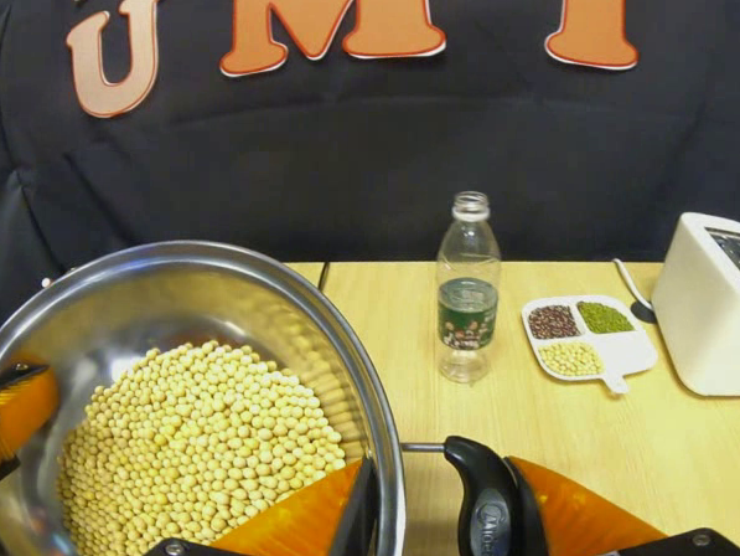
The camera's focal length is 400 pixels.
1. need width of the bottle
5.4 cm
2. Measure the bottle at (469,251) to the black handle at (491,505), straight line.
25.6 cm
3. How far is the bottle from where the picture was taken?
33.2 cm
